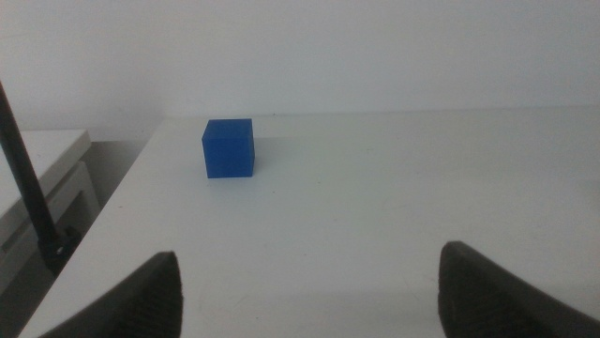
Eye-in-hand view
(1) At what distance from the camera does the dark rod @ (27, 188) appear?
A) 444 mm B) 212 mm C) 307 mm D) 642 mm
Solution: A
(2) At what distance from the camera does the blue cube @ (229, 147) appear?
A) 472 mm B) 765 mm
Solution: A
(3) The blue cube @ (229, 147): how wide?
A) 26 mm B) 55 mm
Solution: B
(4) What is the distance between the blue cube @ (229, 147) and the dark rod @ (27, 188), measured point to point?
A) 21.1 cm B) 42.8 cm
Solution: A
